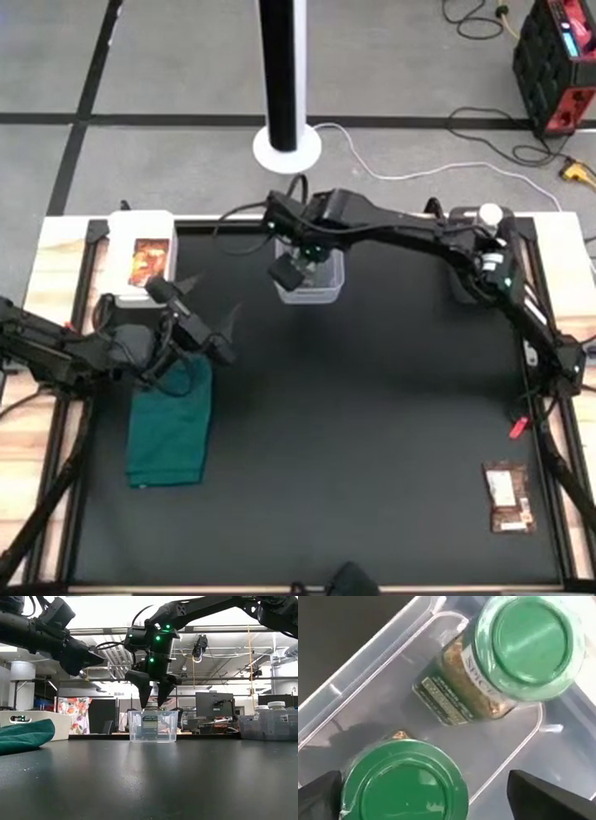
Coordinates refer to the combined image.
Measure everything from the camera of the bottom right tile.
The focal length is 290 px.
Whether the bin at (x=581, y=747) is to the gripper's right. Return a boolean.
True
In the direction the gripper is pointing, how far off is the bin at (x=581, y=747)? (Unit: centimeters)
10.5 centimeters.
